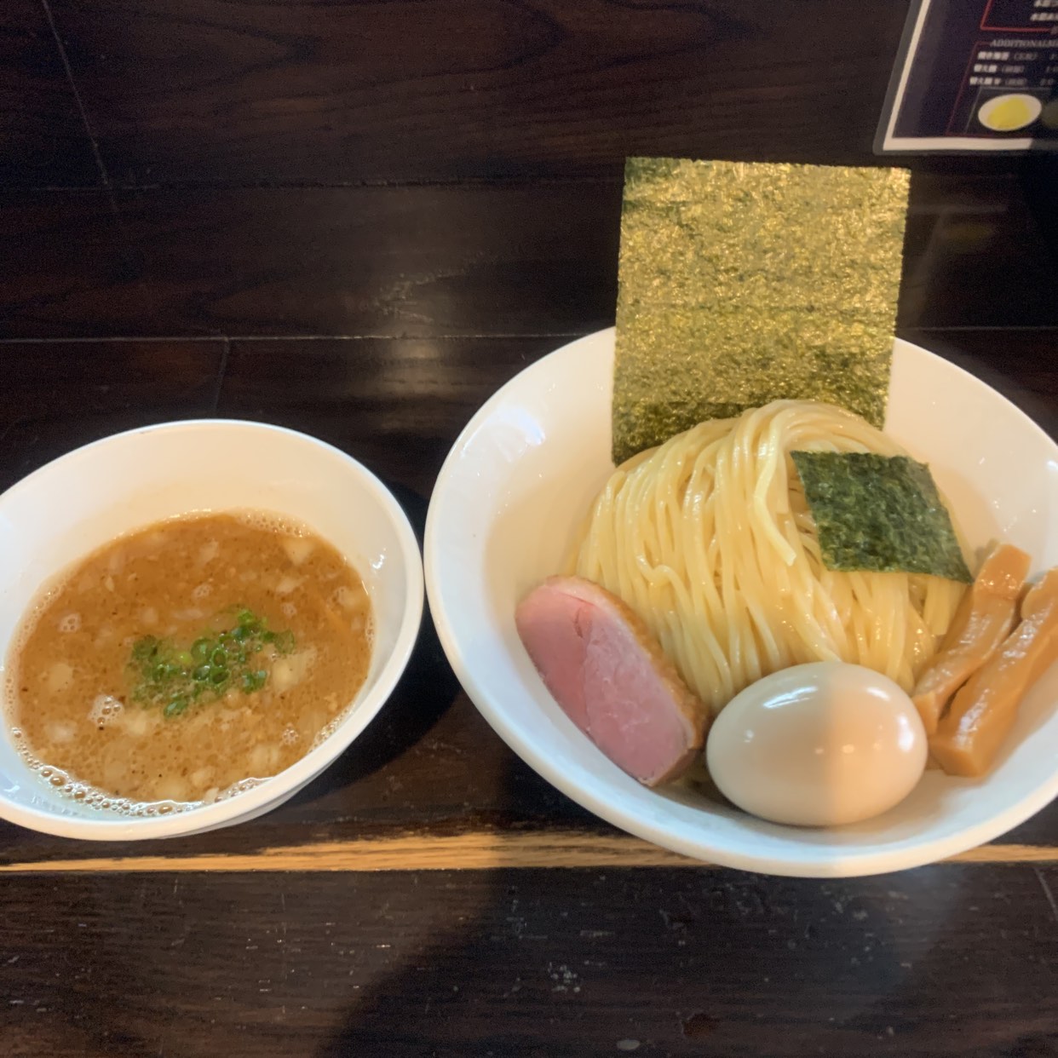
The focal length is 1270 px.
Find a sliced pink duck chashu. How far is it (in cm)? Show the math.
Location: (612, 678)
Edges: (538, 587), (687, 767)
Span in the image = √((687 - 538)² + (767 - 587)²) = 234 px
Actual span ≈ 6.4 cm
Depth = focal length × actual span / span in the image = 1270 × 6.4 / 234 = 34.7 cm
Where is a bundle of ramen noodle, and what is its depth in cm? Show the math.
Location: (753, 556)
Edges: (604, 486), (938, 642)
Span in the image = √((938 - 604)² + (642 - 486)²) = 369 px
Actual span ≈ 10.7 cm
Depth = focal length × actual span / span in the image = 1270 × 10.7 / 369 = 36.8 cm
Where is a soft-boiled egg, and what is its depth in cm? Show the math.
Location: (818, 746)
Edges: (706, 755), (923, 738)
Span in the image = √((923 - 706)² + (755 - 738)²) = 218 px
Actual span ≈ 5.5 cm
Depth = focal length × actual span / span in the image = 1270 × 5.5 / 218 = 32.0 cm
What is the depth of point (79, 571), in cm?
38.2
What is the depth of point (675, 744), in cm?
33.5
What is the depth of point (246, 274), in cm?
48.6
